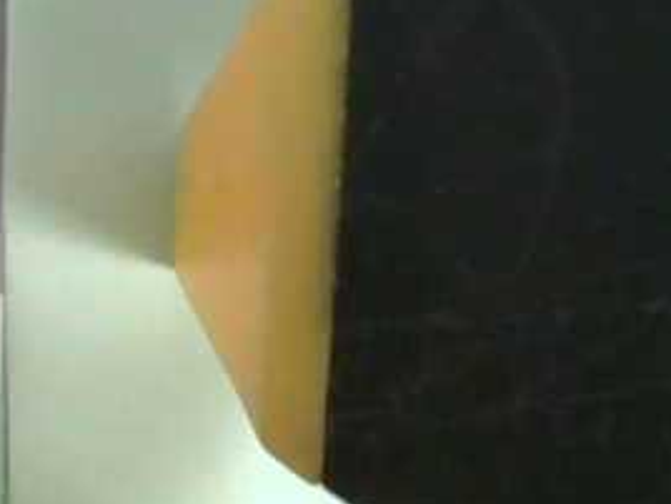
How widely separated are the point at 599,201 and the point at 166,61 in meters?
0.068

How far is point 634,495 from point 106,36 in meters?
0.072

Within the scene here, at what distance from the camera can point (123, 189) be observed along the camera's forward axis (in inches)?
3.97

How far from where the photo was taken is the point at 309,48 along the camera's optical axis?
6.4cm

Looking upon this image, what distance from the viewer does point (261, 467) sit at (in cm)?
11.5

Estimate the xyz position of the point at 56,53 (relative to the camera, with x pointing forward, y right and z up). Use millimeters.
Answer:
(95, -27, 19)

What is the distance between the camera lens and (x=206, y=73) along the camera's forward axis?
0.112 metres

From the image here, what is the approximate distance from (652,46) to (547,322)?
0.044ft

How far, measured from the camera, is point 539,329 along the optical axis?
51 mm

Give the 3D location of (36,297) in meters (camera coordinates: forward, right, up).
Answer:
(0.091, -0.028, -0.004)

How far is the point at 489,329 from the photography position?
0.173 ft

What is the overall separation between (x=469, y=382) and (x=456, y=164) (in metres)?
0.012

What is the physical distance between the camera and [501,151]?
0.171ft

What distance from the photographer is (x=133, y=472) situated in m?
0.100

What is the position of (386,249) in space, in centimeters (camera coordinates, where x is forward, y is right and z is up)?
(5.7, 0.3, 0.0)

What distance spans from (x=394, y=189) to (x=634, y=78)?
0.014 meters

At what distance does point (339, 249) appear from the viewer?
61 millimetres
